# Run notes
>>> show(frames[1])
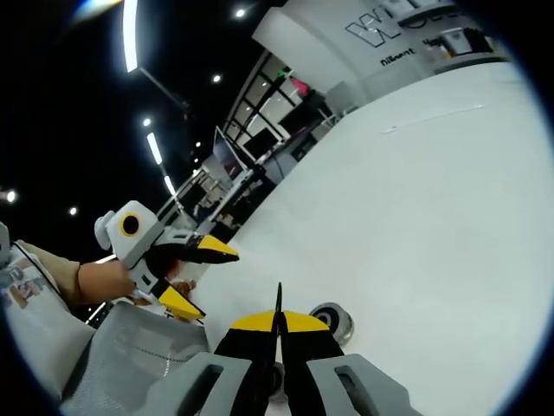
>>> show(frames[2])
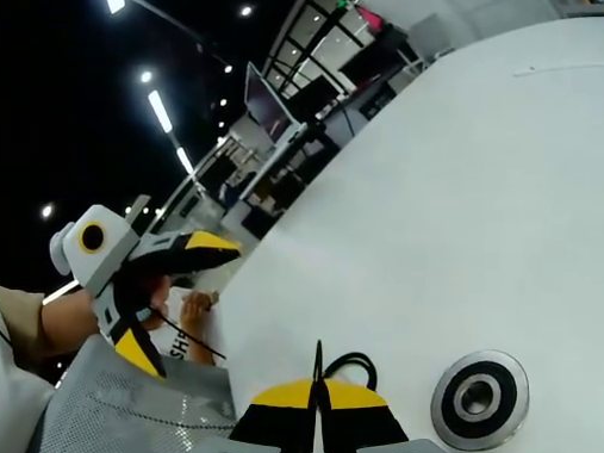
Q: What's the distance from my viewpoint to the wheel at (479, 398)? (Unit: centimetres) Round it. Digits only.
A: 6
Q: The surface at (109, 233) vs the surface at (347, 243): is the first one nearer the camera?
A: yes
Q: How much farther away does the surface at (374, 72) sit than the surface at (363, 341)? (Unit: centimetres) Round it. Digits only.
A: 226
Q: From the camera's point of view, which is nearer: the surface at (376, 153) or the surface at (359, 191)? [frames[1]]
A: surface at (359, 191)
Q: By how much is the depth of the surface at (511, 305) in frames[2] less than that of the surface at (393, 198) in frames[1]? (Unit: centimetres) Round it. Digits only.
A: 11
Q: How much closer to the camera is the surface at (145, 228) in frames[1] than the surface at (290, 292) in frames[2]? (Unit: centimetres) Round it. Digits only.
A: 10
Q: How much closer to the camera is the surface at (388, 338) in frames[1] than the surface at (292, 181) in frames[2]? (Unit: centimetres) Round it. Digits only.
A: 309
